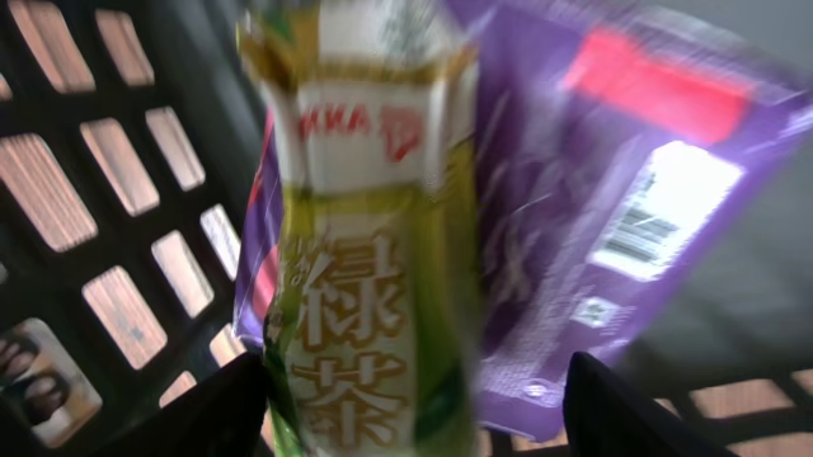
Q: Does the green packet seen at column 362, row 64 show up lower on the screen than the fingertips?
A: nope
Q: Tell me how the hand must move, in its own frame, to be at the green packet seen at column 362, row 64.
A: 8 mm to the left, 66 mm up and 16 mm forward
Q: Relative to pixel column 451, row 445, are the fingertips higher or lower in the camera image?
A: higher
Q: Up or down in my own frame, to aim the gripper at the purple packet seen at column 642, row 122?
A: up
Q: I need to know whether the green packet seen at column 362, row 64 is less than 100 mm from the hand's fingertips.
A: yep
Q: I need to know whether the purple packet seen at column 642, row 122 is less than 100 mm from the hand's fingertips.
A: yep
